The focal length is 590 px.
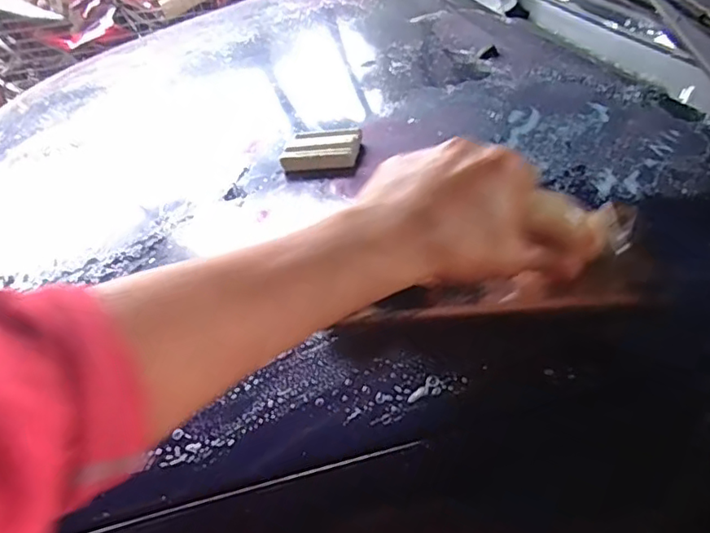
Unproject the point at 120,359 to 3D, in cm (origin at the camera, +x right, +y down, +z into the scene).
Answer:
(-9.7, 3.8, 23.8)

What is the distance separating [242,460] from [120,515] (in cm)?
8.3

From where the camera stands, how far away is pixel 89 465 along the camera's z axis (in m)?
0.23

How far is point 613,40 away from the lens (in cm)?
77.5

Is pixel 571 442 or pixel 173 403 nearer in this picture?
pixel 173 403

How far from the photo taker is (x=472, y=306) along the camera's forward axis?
39.5 centimetres

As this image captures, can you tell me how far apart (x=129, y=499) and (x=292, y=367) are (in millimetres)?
134

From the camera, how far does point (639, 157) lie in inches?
19.39

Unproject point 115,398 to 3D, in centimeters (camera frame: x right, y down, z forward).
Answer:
(-9.8, 5.4, 23.6)

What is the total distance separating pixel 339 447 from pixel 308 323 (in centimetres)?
10.3

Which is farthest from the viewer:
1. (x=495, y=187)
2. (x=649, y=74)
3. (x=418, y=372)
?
(x=649, y=74)

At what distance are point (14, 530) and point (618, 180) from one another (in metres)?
0.46

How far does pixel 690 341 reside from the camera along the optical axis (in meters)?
0.35

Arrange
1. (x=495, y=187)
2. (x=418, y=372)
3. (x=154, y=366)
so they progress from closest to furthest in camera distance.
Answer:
(x=154, y=366) → (x=495, y=187) → (x=418, y=372)

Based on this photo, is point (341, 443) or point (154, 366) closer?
point (154, 366)

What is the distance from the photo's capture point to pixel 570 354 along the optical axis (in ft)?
1.20

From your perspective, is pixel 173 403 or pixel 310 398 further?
pixel 310 398

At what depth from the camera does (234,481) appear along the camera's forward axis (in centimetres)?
36.7

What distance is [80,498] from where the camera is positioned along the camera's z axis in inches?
9.56

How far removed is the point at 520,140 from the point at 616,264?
7.96 inches

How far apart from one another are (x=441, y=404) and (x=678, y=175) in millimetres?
268

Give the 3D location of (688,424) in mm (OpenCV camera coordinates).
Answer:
(188, 89, 342)

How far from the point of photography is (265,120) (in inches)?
36.85
